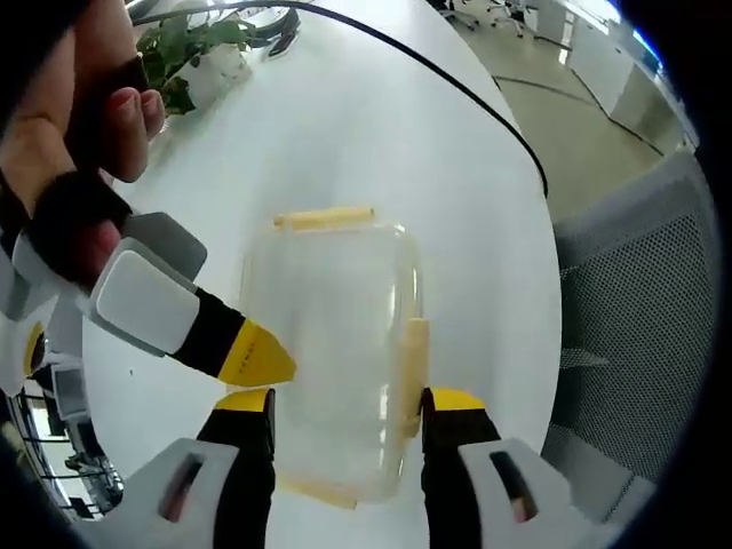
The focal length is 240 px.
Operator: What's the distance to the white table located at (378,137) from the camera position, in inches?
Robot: 9.1in
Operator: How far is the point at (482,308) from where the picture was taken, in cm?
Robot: 17.5cm
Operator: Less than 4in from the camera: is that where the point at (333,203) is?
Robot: Nope
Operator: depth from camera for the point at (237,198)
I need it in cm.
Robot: 26.6cm
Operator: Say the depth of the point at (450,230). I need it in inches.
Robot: 7.6in
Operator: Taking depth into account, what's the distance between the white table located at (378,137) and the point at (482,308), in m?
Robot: 0.201m
